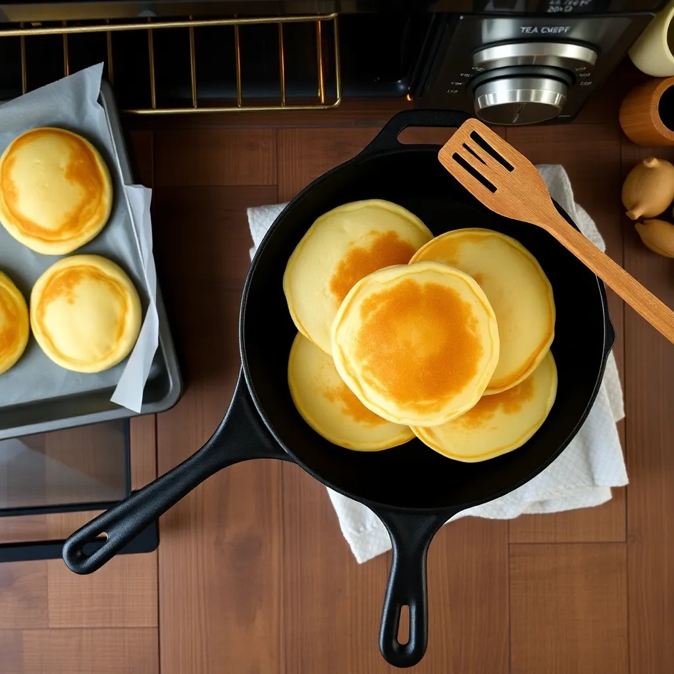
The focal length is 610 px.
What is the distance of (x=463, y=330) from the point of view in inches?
16.3

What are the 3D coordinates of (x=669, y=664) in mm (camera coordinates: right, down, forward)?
(356, 350, 649)

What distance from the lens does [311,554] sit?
2.14ft

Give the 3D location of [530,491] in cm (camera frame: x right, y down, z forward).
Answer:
(19, 15, 60)

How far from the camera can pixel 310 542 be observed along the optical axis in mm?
652

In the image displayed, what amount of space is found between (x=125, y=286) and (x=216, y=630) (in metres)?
0.38

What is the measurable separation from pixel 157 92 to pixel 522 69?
0.32 metres

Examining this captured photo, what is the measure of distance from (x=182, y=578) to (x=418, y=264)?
0.45 m

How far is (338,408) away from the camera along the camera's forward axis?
0.48 metres

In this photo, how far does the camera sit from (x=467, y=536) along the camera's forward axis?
653mm

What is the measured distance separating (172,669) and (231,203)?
1.66 feet

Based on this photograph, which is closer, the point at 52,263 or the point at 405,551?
the point at 405,551

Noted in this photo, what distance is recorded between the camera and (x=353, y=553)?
645mm

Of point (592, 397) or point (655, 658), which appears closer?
point (592, 397)

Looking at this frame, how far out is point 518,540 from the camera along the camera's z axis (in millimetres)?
654

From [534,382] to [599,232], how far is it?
25 centimetres

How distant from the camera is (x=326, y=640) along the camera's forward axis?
66cm

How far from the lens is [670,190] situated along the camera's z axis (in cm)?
57

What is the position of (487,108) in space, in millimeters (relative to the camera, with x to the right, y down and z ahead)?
(118, -179, 475)

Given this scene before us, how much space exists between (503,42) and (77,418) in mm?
463

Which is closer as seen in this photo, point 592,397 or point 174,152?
point 592,397
